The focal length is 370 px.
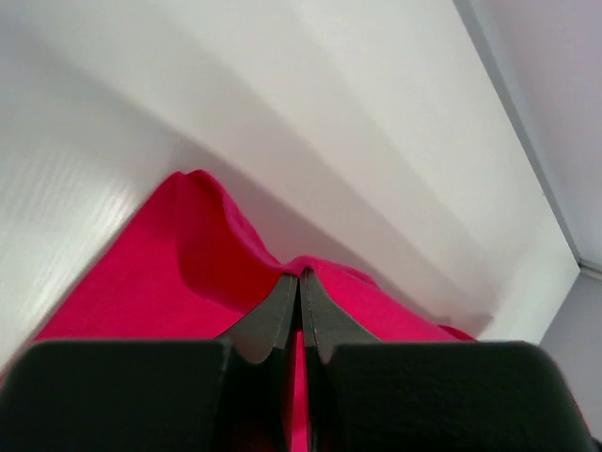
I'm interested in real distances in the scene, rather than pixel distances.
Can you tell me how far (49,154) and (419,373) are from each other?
0.22 metres

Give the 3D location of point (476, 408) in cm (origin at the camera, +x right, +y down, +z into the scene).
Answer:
(1.4, 1.4, 3.0)

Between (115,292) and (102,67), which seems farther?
(115,292)

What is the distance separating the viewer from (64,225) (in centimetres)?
20.5

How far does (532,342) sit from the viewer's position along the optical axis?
2.730ft

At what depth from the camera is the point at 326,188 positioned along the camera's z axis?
31.2cm

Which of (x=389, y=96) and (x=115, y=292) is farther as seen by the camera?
(x=389, y=96)

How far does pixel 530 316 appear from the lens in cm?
75.8

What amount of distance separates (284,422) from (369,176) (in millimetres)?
296

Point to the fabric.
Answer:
[217,265]

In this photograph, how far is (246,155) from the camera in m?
0.26

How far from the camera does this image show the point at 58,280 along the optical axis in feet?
0.70

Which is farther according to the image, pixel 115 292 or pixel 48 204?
pixel 115 292

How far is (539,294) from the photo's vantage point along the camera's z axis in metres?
0.75

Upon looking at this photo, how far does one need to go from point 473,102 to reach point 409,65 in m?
0.12

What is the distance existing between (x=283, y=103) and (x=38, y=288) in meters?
0.19

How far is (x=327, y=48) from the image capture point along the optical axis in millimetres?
271

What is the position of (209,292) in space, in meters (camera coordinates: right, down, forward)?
(-0.065, 0.042, 0.256)
